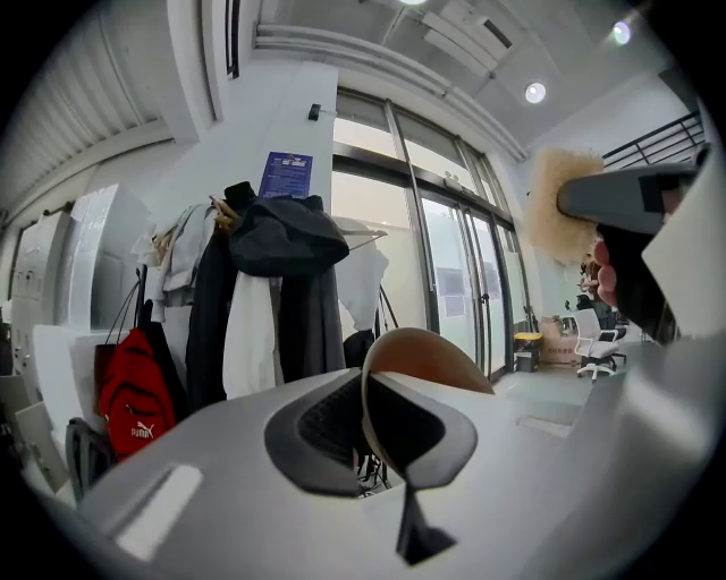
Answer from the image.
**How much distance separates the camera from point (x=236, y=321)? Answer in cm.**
37

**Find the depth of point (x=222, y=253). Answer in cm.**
42

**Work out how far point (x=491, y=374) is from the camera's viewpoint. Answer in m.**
1.74

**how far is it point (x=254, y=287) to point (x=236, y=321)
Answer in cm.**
10

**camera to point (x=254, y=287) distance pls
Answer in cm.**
42

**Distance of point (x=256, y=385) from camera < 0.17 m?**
No

